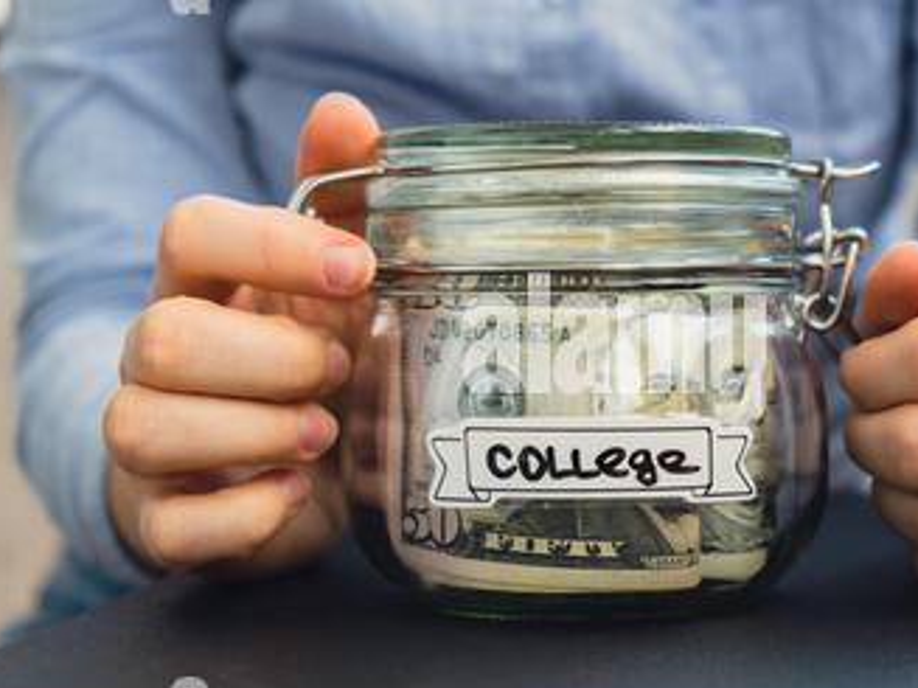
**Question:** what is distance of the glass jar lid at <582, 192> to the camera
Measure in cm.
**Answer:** around 52.7 centimetres

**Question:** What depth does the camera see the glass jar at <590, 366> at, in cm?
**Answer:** around 51.3 centimetres

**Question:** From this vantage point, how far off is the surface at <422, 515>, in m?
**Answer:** around 0.529 metres

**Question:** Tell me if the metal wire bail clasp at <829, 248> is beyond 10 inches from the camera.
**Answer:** yes

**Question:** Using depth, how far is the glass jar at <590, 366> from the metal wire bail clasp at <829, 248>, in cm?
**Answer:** around 7.2 centimetres

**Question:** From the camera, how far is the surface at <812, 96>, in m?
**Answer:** around 0.767 metres

